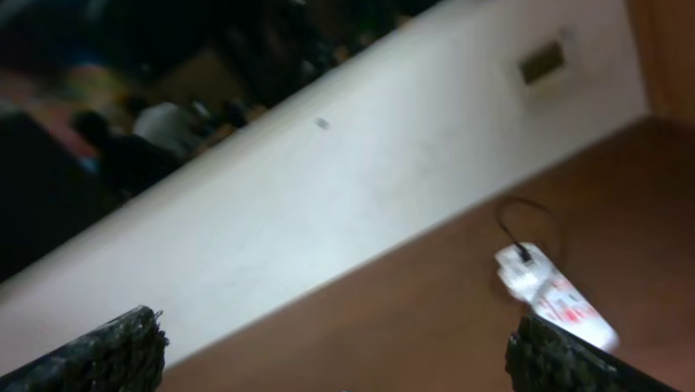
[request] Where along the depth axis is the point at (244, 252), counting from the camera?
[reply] Roughly 81.4 cm from the viewpoint.
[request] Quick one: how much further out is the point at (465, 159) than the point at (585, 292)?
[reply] Looks like 22.7 cm.
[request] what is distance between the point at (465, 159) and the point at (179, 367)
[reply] Roughly 84.3 cm in a straight line.
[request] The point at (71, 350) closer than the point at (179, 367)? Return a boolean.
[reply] true
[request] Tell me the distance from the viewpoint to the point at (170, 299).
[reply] I'd say 85.0 cm.
